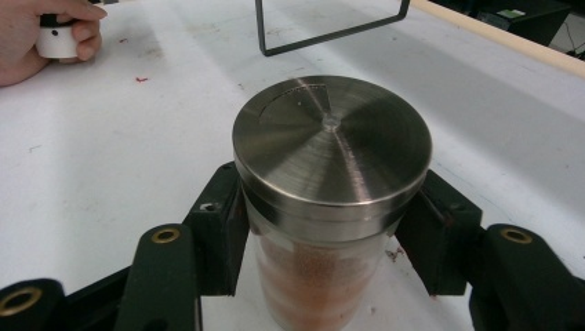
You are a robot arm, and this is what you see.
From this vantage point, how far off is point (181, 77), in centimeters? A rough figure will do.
28 centimeters
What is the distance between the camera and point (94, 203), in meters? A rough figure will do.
0.18 meters
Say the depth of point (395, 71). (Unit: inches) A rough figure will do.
11 inches
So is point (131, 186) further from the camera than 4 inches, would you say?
yes
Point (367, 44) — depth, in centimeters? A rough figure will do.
33 centimeters
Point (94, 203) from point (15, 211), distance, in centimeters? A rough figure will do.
5 centimeters
